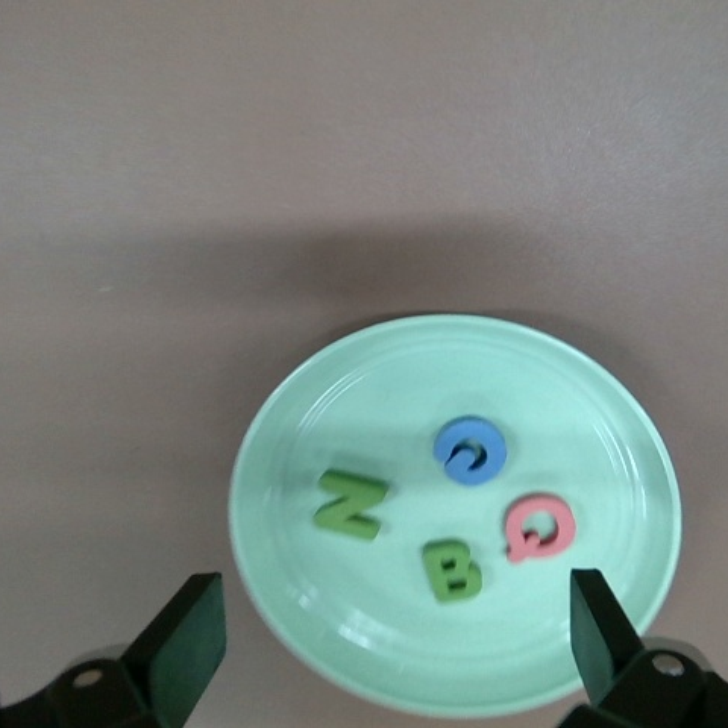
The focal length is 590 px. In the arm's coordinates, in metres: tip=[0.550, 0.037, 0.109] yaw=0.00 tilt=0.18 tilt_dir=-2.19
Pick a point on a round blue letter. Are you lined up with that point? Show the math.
Round blue letter: pixel (469, 449)
Going straight down, the gripper lands at: (433, 439)
Offset right in the picture ≈ 0.016 m
Offset up in the picture ≈ -0.005 m
Picture right, in the arm's axes = (cos(yaw), sin(yaw)) = (cos(0.00), sin(0.00)) = (1.000, 0.000)
Picture up, in the arm's axes = (-sin(yaw), cos(yaw)) = (0.000, 1.000)
Move = offset right × picture right + offset up × picture up = 0.016 × (1.000, 0.000) + (-0.005) × (0.000, 1.000) = (0.016, -0.005) m
Goal = tip + move = (0.550, 0.037) + (0.016, -0.005) = (0.566, 0.032) m
Distance to move = √(0.016² + (-0.005)²) = 0.017 m
Lined up (within 0.02 m)? 0.017 < 0.02, so yes
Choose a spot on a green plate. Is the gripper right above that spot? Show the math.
Green plate: pixel (615, 455)
Going straight down, the gripper lands at: (433, 439)
Offset right in the picture ≈ 0.081 m
Offset up in the picture ≈ -0.008 m
Picture right, in the arm's axes = (cos(yaw), sin(yaw)) = (cos(0.00), sin(0.00)) = (1.000, 0.000)
Picture up, in the arm's axes = (-sin(yaw), cos(yaw)) = (0.000, 1.000)
Move = offset right × picture right + offset up × picture up = 0.081 × (1.000, 0.000) + (-0.008) × (0.000, 1.000) = (0.081, -0.008) m
Goal = tip + move = (0.550, 0.037) + (0.081, -0.008) = (0.631, 0.029) m
Distance to move = √(0.081² + (-0.008)²) = 0.081 m
Lined up (within 0.02 m)? 0.081 ≥ 0.02, so no
